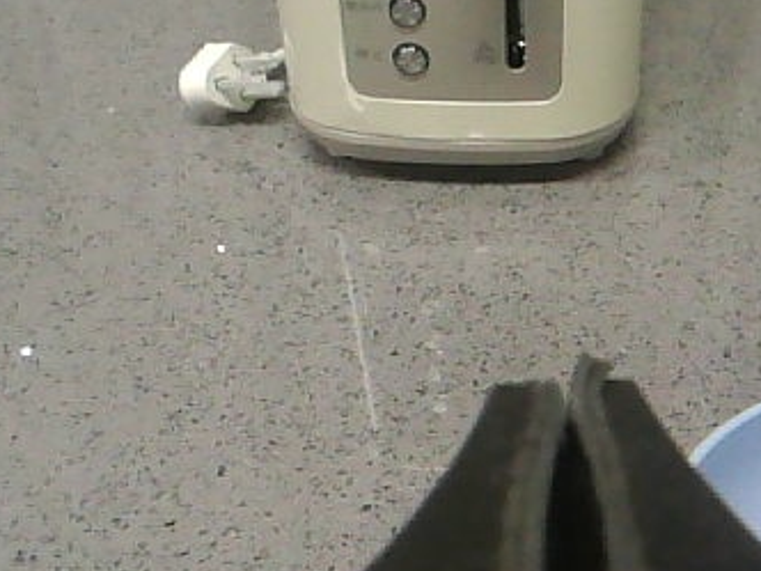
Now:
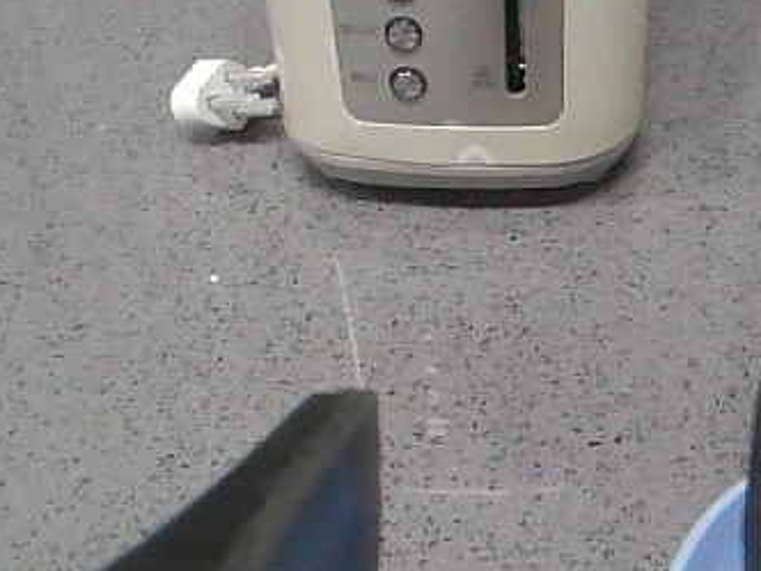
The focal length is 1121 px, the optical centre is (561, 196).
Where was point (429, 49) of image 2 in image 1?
[432, 25]
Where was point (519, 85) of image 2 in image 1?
[518, 62]
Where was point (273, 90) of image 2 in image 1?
[280, 73]
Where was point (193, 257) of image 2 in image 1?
[201, 229]
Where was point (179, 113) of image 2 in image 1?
[188, 94]
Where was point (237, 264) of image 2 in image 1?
[243, 236]
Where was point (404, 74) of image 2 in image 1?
[407, 50]
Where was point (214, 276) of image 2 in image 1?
[221, 246]
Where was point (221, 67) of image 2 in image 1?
[228, 50]
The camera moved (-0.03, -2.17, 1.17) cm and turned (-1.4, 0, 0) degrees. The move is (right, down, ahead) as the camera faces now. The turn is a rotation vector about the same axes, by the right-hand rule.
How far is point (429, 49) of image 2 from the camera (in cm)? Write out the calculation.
In image 1: (432, 25)
Lens distortion: small
Without the rotation = (432, 25) rotated by (1.4, 0, 0) degrees = (431, -3)
Shift in y = -3 - 49 = -52 px
Pixels from centre = -3 - 196 = -199 px
Depth = (focal length · move down - pixels from centre · move ahead) / shift = (1121 · (-2.17) - (-199) · 1.17) / (-52) = (-2432.57 - (-232.83)) / (-52) = -2199.74 / (-52) = 42.3 cm
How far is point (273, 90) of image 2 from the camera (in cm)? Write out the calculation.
In image 1: (280, 73)
Lens distortion: small
Without the rotation = (280, 73) rotated by (1.4, 0, 0) degrees = (279, 45)
Shift in y = 45 - 90 = -45 px
Pixels from centre = 45 - 196 = -151 px
Depth = (focal length · move down - pixels from centre · move ahead) / shift = (1121 · (-2.17) - (-151) · 1.17) / (-45) = (-2432.57 - (-176.67)) / (-45) = -2255.9 / (-45) = 50.1 cm
